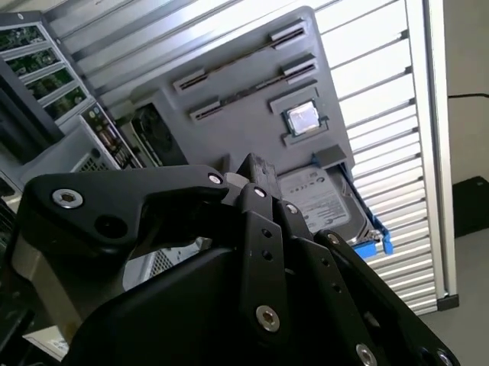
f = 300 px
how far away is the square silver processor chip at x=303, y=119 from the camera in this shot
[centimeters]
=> 34.6 centimeters
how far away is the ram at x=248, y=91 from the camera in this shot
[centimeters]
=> 33.5 centimeters
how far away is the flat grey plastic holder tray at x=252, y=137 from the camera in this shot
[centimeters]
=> 36.8 centimeters
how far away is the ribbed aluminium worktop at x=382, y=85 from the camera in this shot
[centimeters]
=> 34.8 centimeters
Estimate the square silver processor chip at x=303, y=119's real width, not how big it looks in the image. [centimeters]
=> 3.3 centimeters
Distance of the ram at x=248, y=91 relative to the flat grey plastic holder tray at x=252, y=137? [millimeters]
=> 57 millimeters
